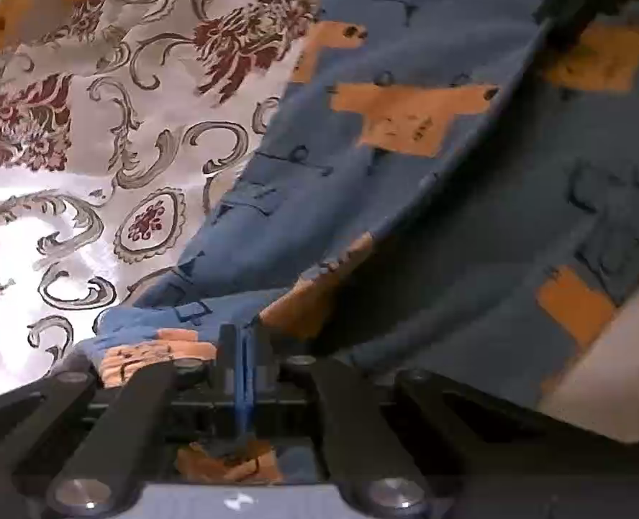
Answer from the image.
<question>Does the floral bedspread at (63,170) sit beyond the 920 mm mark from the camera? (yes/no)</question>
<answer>no</answer>
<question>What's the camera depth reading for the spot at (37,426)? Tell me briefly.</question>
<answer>72 mm, roughly.</answer>
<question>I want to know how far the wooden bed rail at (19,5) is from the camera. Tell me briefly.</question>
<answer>About 658 mm.</answer>
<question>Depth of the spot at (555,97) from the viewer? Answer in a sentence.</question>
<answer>The depth is 195 mm.</answer>
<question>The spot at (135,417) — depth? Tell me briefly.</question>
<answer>Roughly 79 mm from the viewpoint.</answer>
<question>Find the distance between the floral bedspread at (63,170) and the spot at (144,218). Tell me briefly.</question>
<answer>181 mm</answer>
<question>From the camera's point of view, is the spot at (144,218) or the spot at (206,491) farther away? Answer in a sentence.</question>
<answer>The spot at (144,218) is the farther one.</answer>
